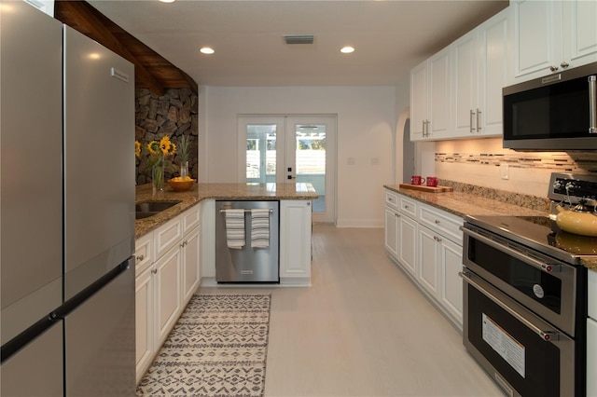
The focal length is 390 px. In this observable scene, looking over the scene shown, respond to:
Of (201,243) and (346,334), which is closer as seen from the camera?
(346,334)

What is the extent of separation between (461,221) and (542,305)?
0.92m

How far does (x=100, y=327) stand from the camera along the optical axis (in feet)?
4.26

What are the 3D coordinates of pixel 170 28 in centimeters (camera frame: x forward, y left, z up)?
(346, 114, 152)

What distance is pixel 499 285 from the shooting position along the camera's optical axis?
195 cm

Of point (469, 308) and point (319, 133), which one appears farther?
point (319, 133)

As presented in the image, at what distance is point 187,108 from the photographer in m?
6.52

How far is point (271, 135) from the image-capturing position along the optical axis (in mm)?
6824

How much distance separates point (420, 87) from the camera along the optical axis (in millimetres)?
4035

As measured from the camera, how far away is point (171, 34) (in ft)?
11.9

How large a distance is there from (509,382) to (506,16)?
223 cm

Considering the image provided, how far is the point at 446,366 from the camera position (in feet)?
7.29

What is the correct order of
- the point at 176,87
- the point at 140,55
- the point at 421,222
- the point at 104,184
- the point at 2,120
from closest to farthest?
the point at 2,120 < the point at 104,184 < the point at 421,222 < the point at 140,55 < the point at 176,87

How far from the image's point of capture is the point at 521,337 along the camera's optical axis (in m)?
1.76

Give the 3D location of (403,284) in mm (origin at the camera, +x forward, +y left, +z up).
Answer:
(3670, -994, -817)

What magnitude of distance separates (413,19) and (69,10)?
2.95m

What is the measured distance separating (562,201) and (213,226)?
2665 millimetres

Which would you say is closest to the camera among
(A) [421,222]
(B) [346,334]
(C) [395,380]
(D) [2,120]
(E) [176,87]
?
(D) [2,120]

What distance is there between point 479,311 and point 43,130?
85.7 inches

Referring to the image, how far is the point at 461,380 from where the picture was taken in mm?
2078

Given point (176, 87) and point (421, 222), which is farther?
point (176, 87)

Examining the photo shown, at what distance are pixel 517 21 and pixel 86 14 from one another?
11.7ft

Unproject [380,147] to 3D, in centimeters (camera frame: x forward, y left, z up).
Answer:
(668, -141, 88)
